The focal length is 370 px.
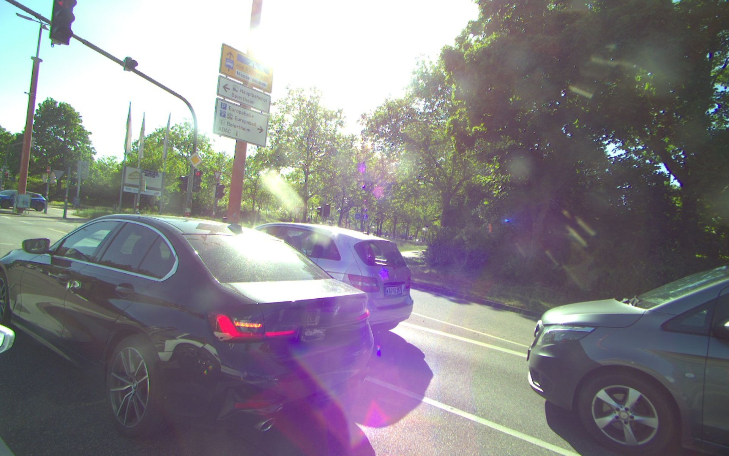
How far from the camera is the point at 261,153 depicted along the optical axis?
36.5 m

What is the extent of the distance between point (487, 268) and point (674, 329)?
1247 centimetres

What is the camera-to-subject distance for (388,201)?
31.6m

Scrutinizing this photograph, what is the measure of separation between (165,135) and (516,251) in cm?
3330

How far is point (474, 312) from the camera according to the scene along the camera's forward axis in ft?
32.4

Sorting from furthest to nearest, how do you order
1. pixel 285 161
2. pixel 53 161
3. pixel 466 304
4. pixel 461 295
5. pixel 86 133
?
pixel 86 133 → pixel 53 161 → pixel 285 161 → pixel 461 295 → pixel 466 304

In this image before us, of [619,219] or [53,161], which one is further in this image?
[53,161]

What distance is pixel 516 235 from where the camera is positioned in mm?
17380

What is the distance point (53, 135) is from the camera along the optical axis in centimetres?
5379

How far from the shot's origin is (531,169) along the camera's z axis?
38.1 ft

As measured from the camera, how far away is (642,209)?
48.4 ft

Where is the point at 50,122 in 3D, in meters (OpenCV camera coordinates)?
(-44.26, -15.62, 52.56)

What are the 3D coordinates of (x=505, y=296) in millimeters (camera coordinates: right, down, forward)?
(4494, 1812, 12123)

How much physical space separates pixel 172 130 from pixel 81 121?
30.7 m

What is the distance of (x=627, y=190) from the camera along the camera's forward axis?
1442cm

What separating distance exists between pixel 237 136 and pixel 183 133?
3104cm

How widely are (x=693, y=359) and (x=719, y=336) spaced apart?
257 millimetres

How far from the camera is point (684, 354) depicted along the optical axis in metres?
3.01

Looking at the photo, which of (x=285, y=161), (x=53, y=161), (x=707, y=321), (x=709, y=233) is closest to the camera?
(x=707, y=321)

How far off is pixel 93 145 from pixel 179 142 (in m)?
30.2

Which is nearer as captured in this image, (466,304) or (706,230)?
(466,304)

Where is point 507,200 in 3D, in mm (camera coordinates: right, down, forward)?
(4925, -1264, 13087)

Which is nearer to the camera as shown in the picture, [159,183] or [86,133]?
[159,183]
